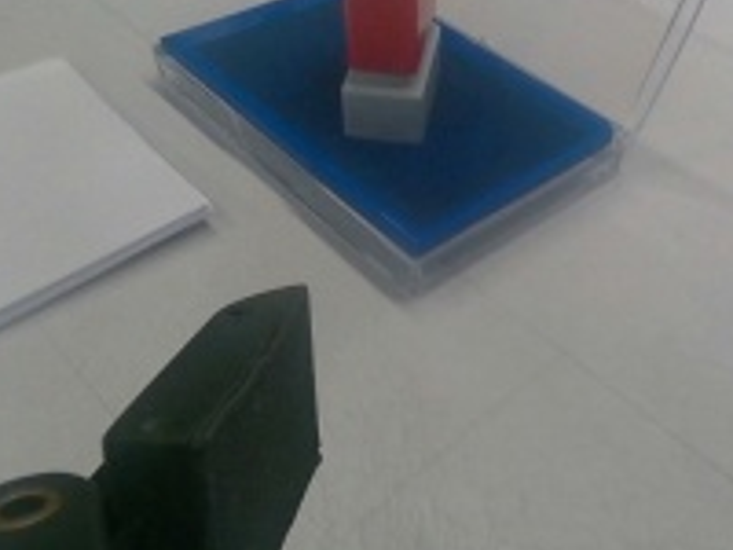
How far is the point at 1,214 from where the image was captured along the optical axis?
24.1 centimetres

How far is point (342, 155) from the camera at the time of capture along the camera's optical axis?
23.6 cm

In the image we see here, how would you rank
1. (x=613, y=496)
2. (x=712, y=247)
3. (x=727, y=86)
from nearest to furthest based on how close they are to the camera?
1. (x=613, y=496)
2. (x=712, y=247)
3. (x=727, y=86)

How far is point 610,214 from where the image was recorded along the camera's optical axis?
23.7 cm

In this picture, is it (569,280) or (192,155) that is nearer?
(569,280)

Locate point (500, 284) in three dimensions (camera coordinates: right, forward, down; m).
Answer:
(0.038, 0.219, 0.003)

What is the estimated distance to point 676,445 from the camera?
18.0 cm

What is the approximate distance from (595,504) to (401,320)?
7.0 centimetres

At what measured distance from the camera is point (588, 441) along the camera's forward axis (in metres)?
0.182

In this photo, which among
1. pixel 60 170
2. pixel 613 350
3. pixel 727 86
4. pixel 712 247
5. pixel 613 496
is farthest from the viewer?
pixel 727 86

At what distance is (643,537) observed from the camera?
0.165 m

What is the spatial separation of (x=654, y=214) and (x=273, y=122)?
0.391 ft

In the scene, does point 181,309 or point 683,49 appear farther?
point 683,49

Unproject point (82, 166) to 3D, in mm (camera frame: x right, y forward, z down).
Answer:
(-83, 254, -32)

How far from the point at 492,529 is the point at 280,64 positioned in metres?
0.170

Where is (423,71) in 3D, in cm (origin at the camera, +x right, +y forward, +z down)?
(1.8, 23.6, -6.0)

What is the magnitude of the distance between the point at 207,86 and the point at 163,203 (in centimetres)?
4.8

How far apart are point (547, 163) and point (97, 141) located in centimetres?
14.0

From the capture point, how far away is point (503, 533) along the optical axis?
0.550 feet

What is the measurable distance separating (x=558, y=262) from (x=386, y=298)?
51 mm

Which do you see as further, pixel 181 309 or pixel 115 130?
pixel 115 130

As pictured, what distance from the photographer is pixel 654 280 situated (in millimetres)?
217

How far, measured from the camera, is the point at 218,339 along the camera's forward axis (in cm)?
8.8
